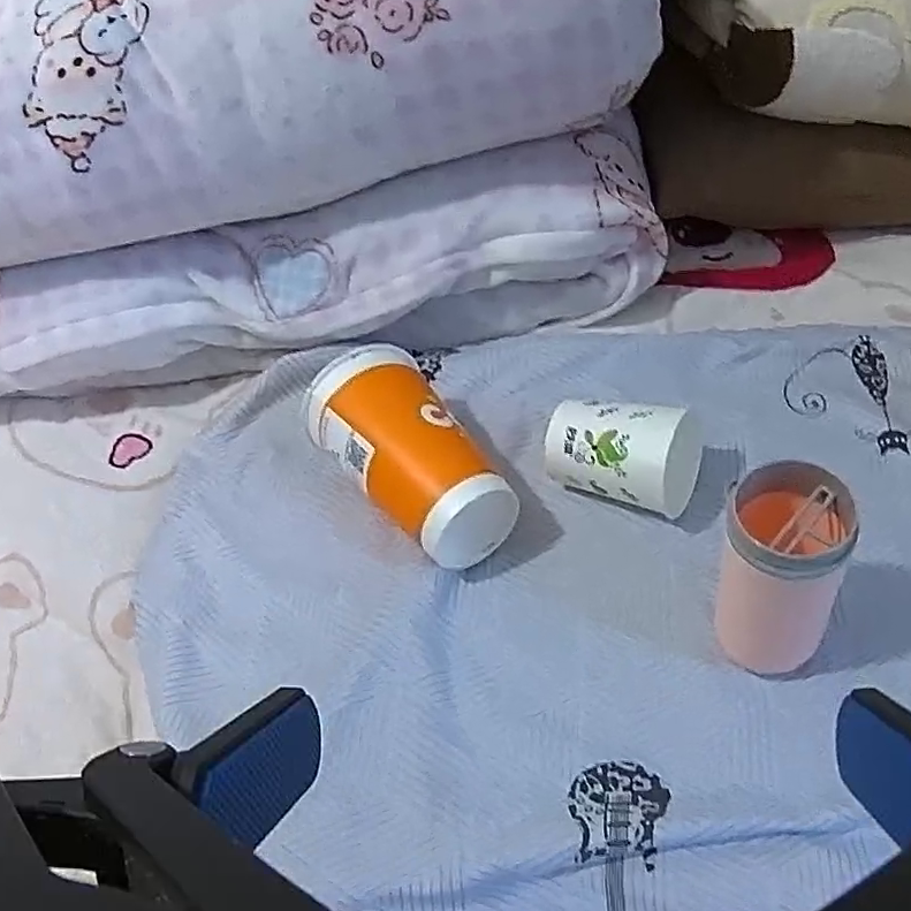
Prompt: To reach the orange cup at [382, 423], which way would the white paper cup at [619, 449] need to slide across the image, right or left?
Response: Left.

Prompt: Is the blue-grey cloth at [548, 751] sitting left or right of the pink cup at [779, 590] in the photo?
Response: Left.

Prompt: Is the white paper cup at [619, 449] over 1 in across? Yes or no?
Response: Yes.

Prompt: If the orange cup at [382, 423] were slid to the pink cup at [779, 590], which way would it move in the image, down or up?
Response: Down.

